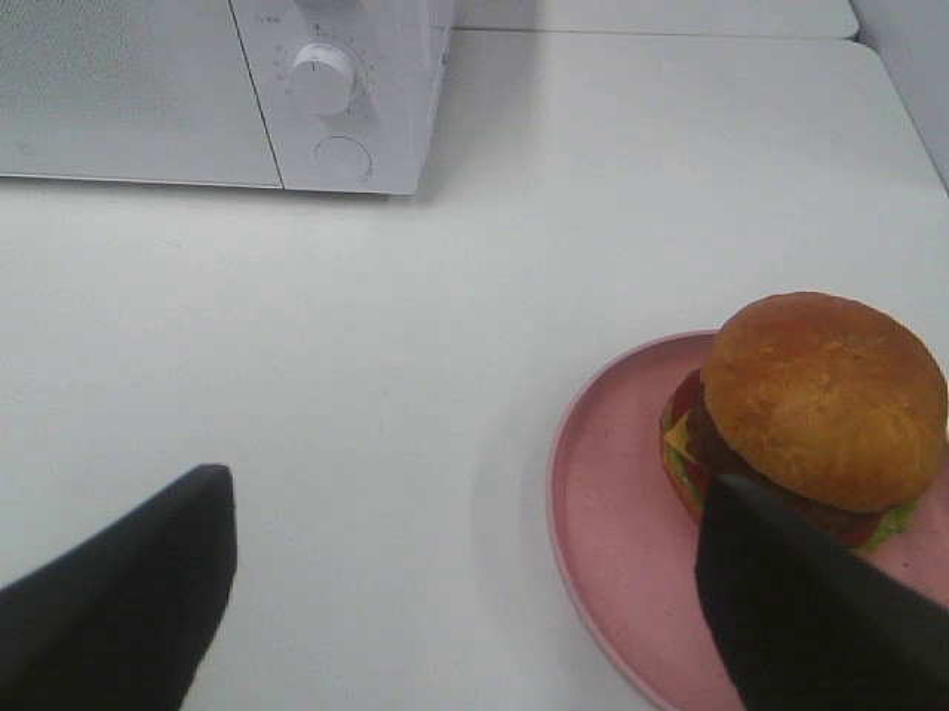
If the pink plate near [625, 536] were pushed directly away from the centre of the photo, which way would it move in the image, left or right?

Right

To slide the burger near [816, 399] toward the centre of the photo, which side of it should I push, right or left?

Right

